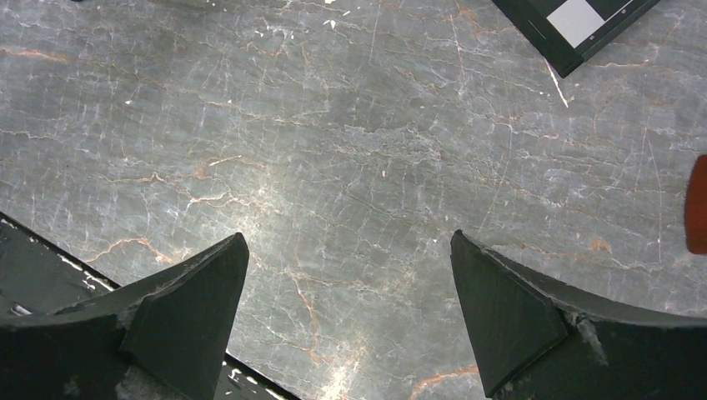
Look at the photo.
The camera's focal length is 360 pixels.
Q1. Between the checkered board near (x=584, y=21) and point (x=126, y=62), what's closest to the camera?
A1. The checkered board near (x=584, y=21)

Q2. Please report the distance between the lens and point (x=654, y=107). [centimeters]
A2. 33.9 cm

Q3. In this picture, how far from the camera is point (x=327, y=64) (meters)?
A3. 0.356 m

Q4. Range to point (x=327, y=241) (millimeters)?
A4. 345 mm

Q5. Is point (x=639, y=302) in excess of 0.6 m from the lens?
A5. No

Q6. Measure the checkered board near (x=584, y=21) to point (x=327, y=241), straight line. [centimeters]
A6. 29.9 cm

